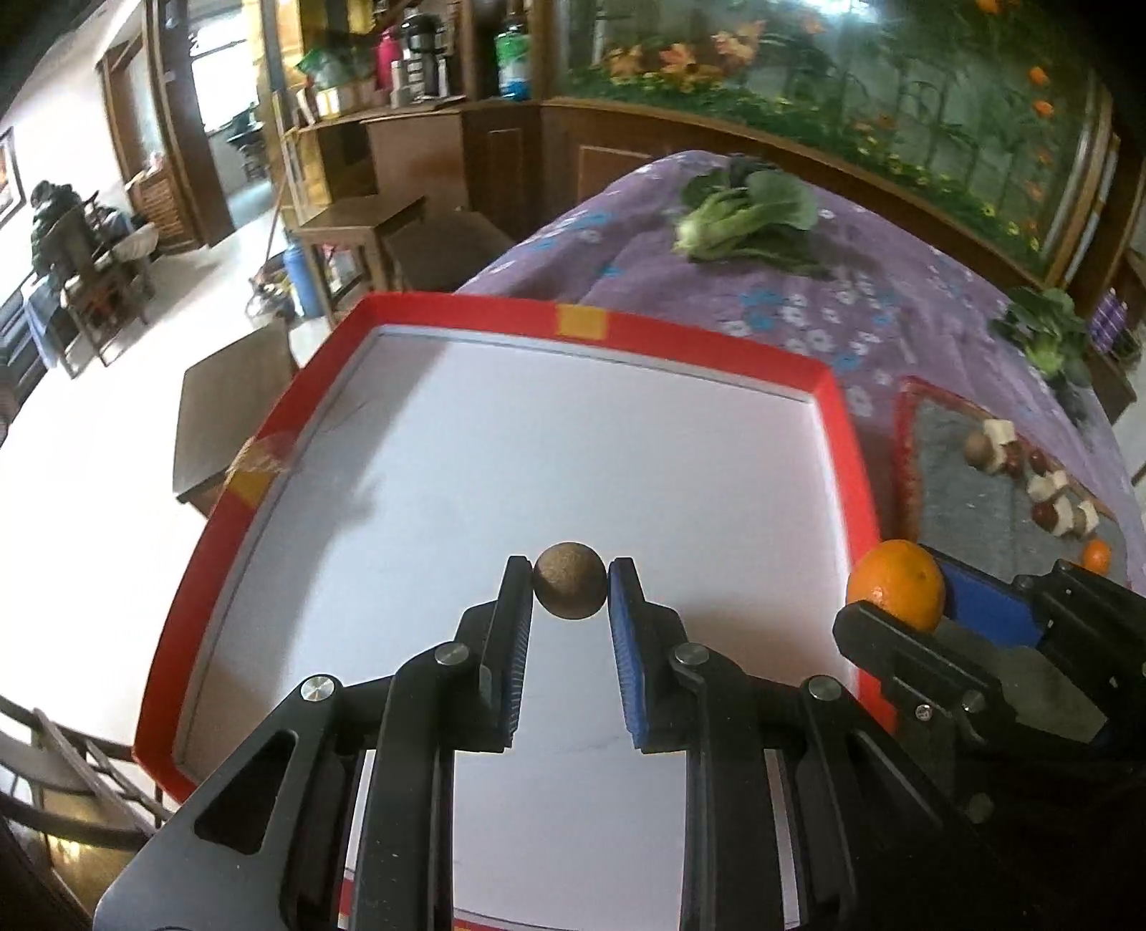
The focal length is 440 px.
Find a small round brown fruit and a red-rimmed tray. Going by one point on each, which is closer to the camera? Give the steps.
Small round brown fruit: at (571, 589), depth ≈ 11.3 cm
Red-rimmed tray: at (723, 345), depth ≈ 21.3 cm
Compare the depths: 11.3 < 21.3
Closer to the camera: small round brown fruit
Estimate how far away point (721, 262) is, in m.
0.331
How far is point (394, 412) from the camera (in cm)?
19.9
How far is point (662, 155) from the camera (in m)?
1.063
